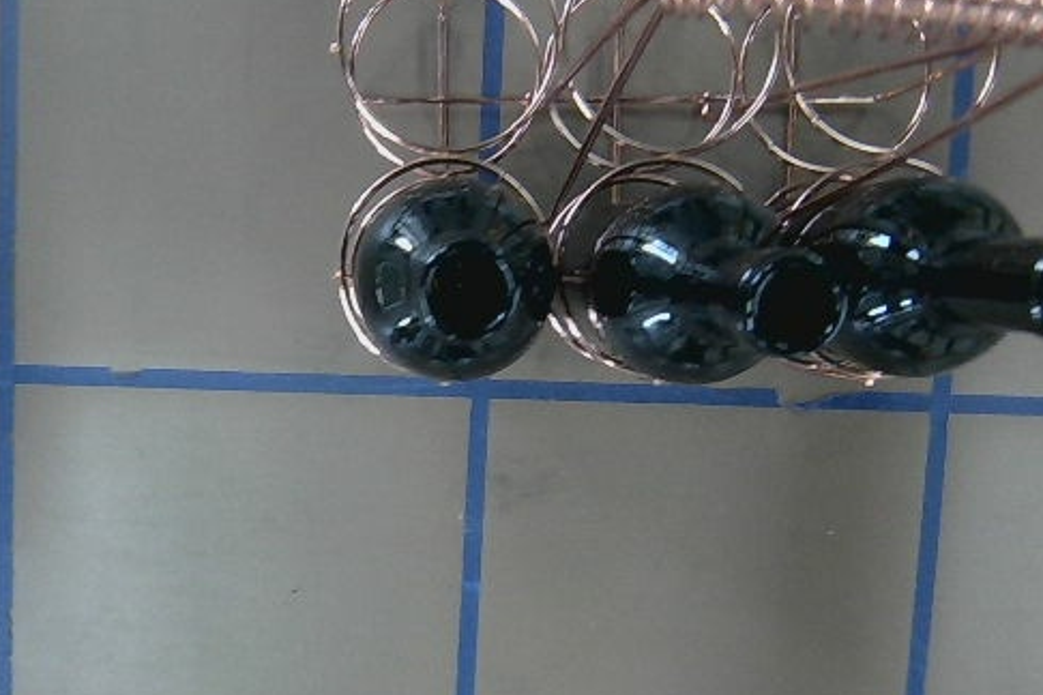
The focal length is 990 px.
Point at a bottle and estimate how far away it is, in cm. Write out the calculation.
Location: (938, 271)
Edges: (956, 181), (956, 365)
Size in pixels = 365 - 181 = 184 px
True size ≈ 6.3 cm
Distance = focal length × true size / size in pixels = 990 × 6.3 / 184 = 33.9 cm
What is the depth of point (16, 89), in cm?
49.3
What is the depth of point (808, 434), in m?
0.510
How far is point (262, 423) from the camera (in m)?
0.509
